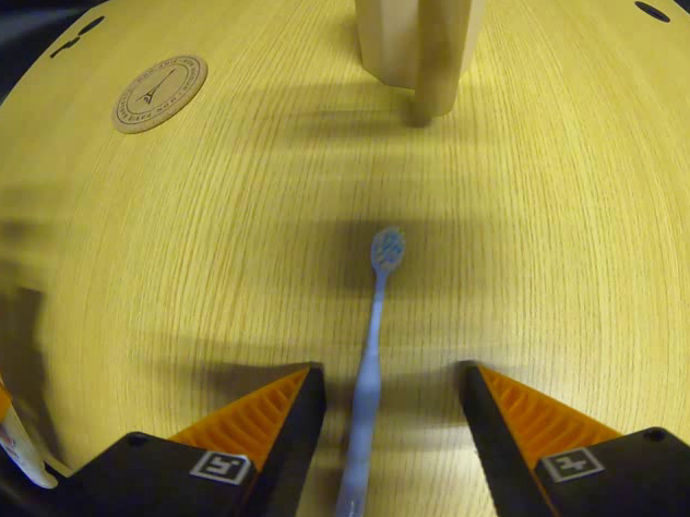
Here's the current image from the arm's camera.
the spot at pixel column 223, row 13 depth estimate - 262 mm.
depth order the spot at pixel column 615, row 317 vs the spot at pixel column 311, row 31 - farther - The spot at pixel column 311, row 31.
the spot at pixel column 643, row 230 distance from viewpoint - 149 mm.
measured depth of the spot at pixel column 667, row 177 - 154 mm.
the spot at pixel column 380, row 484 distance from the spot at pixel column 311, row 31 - 349 mm.
